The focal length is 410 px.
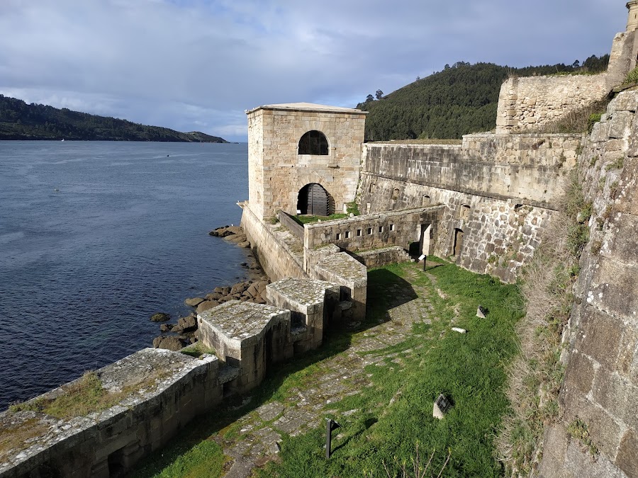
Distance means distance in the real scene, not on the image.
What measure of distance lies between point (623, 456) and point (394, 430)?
9.95 ft

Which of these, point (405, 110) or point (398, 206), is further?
point (405, 110)

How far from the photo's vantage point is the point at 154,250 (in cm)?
2647

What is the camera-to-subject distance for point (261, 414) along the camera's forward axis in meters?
6.91

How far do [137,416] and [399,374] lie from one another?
14.4 feet

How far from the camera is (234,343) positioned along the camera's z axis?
7211mm

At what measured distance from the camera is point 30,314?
17000 millimetres

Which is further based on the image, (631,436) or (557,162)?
(557,162)

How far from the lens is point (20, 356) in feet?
45.8

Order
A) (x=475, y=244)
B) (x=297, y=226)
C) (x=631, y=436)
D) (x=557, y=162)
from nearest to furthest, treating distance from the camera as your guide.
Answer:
(x=631, y=436) → (x=557, y=162) → (x=475, y=244) → (x=297, y=226)

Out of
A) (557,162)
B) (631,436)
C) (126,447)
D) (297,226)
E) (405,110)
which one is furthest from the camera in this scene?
(405,110)

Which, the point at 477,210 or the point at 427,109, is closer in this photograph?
the point at 477,210

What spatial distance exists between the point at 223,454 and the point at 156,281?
16.7 metres

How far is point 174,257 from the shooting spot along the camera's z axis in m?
25.2

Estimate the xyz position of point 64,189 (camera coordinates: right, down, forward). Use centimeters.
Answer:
(-3234, -630, 5184)

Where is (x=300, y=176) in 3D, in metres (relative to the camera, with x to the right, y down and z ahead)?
(-1.03, -3.43, 22.44)

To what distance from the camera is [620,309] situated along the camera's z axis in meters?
3.21

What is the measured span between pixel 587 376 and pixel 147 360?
6186 millimetres

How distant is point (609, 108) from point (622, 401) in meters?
4.63

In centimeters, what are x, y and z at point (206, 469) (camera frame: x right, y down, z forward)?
(-157, 322, 572)

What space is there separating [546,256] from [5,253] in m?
28.9

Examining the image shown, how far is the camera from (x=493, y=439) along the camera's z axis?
194 inches

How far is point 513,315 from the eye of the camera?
28.0ft
